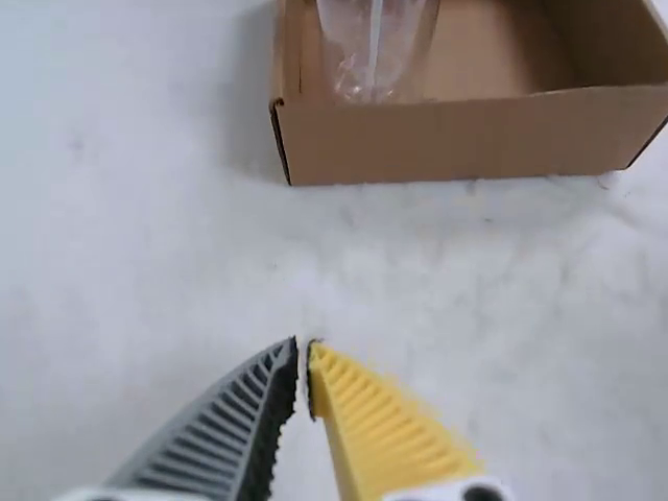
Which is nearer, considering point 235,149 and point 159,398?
point 159,398

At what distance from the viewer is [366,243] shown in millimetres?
205

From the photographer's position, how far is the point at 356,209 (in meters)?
0.215

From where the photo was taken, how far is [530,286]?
0.191 metres

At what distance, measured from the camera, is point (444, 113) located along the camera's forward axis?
0.183 meters

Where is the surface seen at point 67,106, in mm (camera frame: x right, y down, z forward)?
(-146, -79, 260)

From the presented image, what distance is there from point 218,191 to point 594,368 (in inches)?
6.85

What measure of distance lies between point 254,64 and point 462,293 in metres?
0.179

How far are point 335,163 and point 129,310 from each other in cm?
10.6

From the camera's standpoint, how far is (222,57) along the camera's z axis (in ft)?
0.910

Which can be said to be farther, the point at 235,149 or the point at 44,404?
the point at 235,149

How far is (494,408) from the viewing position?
0.550 feet

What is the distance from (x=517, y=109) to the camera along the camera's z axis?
0.592ft

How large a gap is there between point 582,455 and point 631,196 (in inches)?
4.67

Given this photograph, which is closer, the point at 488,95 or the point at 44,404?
the point at 44,404

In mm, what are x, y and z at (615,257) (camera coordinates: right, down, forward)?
(117, 2, 197)

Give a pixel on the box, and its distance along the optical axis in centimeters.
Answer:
[470, 137], 19.5 centimeters

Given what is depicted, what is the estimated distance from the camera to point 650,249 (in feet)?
0.648
